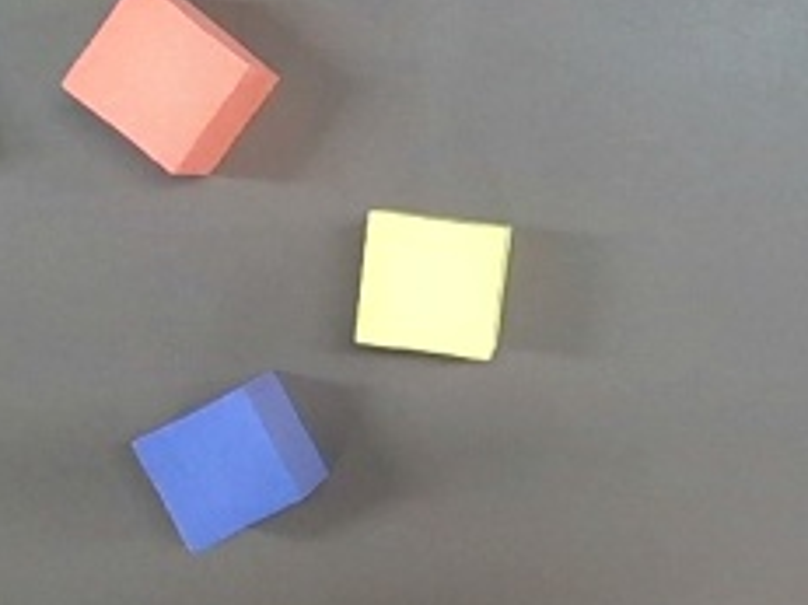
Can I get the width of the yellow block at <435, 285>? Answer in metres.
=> 0.064 m
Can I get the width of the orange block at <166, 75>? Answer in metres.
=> 0.076 m
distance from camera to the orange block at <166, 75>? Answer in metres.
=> 0.594 m
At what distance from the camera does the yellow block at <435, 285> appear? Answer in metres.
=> 0.607 m
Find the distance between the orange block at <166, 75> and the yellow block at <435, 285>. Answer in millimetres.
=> 149 mm
